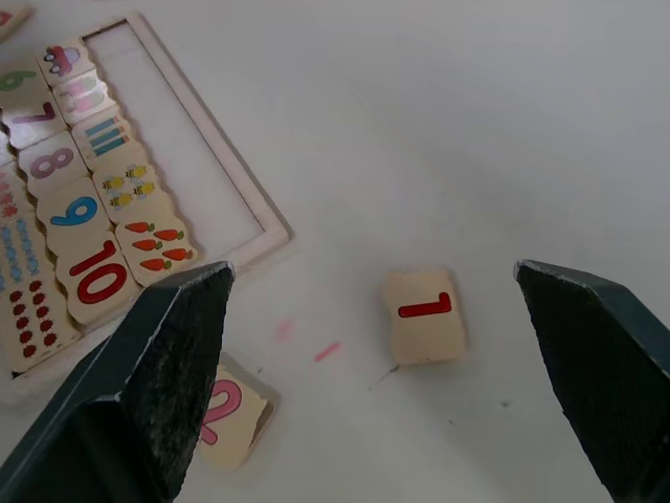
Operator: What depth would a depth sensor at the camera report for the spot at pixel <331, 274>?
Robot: The depth is 0.171 meters.
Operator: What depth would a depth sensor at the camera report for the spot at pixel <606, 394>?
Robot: The depth is 0.070 meters.
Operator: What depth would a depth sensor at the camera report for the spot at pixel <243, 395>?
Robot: The depth is 0.151 meters.
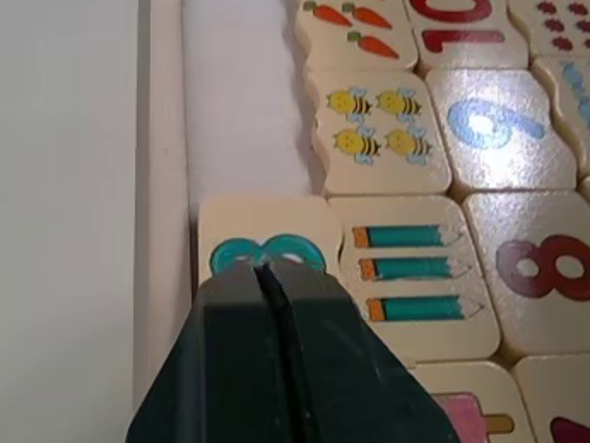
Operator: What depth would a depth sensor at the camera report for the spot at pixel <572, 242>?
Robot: The depth is 0.144 meters.
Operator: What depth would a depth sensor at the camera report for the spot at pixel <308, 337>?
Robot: The depth is 0.074 meters.
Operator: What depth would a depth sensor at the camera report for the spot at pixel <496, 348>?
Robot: The depth is 0.128 meters.
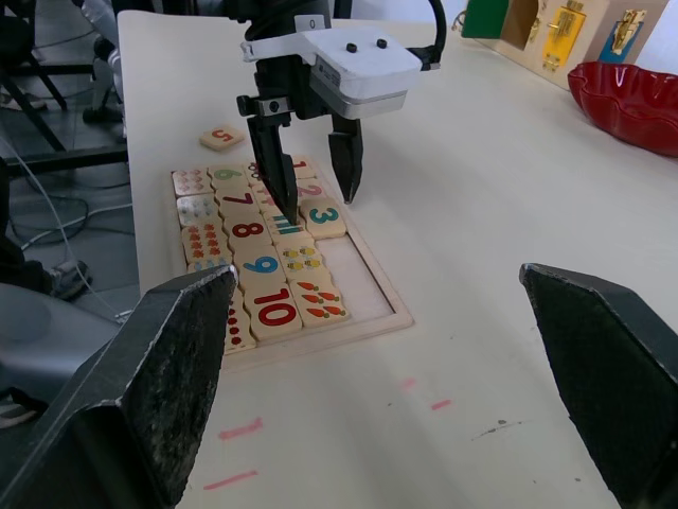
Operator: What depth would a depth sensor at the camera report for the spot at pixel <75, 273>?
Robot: The depth is 1.131 meters.
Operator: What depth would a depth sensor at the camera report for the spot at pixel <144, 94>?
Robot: The depth is 0.441 meters.
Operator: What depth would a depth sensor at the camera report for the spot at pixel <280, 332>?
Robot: The depth is 0.228 meters.
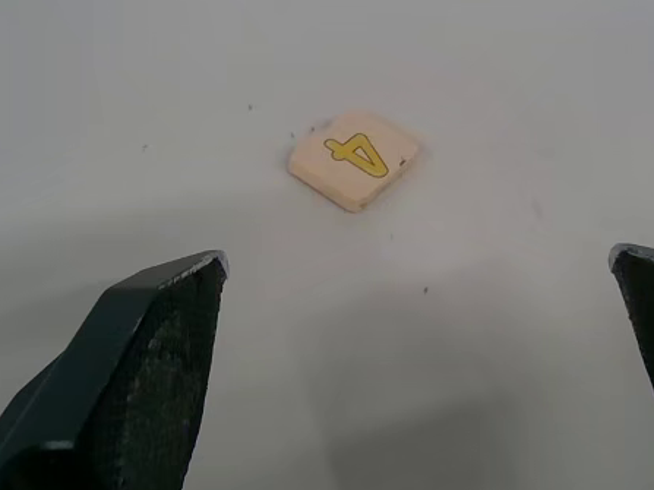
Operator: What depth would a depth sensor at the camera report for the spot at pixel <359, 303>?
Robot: The depth is 0.139 meters.
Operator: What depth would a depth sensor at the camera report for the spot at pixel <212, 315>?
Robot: The depth is 0.096 meters.
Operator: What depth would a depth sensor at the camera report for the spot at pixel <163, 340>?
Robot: The depth is 0.076 meters.
